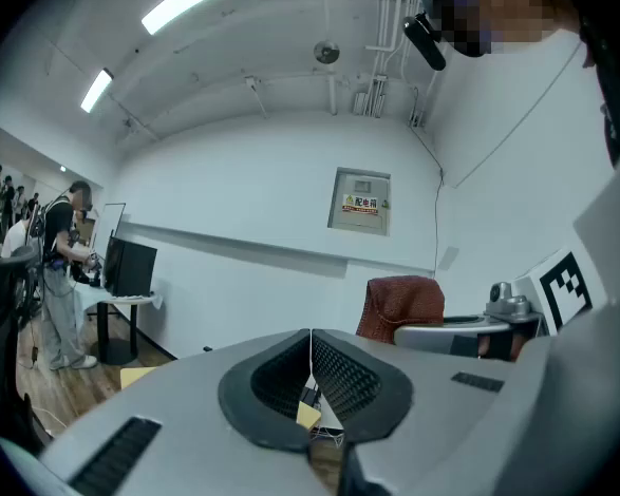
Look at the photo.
front-most of the spot at [410, 299], the spot at [395, 217] ... the spot at [410, 299]
the cloth seen at [401, 302] distance from viewpoint ... 5.5in
